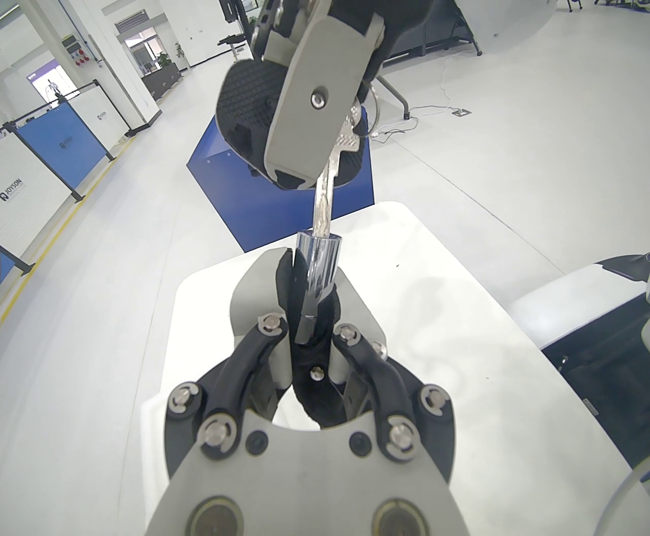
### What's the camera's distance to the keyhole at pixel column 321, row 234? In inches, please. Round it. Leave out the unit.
4

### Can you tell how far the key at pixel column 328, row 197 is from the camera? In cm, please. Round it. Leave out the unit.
10

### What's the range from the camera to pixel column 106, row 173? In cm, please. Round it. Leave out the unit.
369

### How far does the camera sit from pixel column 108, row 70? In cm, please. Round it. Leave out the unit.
378

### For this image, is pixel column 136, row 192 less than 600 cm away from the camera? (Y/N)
Y

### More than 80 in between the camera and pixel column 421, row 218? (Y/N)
N

